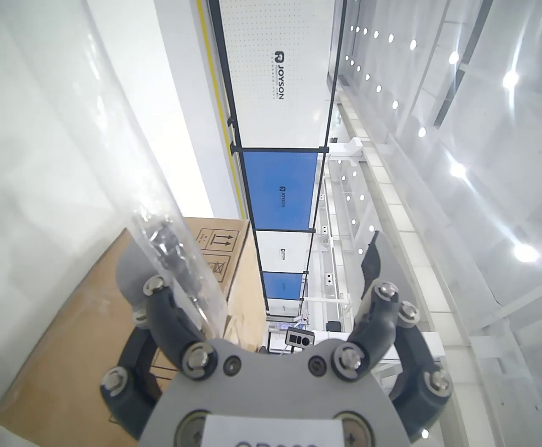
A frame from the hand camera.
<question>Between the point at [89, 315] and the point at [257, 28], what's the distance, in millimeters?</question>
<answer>about 2287 mm</answer>
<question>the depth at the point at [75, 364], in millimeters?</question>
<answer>about 143 mm</answer>
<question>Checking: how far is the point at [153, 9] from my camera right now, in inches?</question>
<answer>about 10.3 in</answer>
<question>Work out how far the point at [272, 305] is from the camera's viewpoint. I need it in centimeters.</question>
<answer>about 561.8 cm</answer>
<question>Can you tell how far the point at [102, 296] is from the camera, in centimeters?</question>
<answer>about 18.6 cm</answer>
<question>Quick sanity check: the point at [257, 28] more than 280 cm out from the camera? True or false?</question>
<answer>false</answer>
